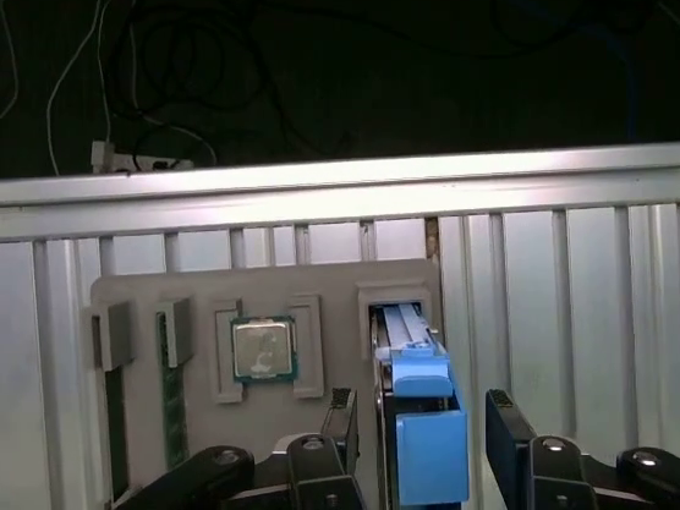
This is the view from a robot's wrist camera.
Question: In the camera's view, which way would the disk need to slide to line up with the processor chip at pixel (263, 350): right or left?
A: left B: right
Answer: A

Question: In a Ken Burns effect going from the disk to the processor chip at pixel (263, 350), does the view drift right or left?
A: left B: right
Answer: A

Question: As a diptych made by cutting this image in two, which panel shows the part of the grey holder plate at pixel (147, 289), left or right?
A: right B: left
Answer: B

Question: If arms enter from the left and right edges of the photo and the nearer arm always does the grasp, should the left arm take the grey holder plate at pixel (147, 289)?
A: no B: yes
Answer: B

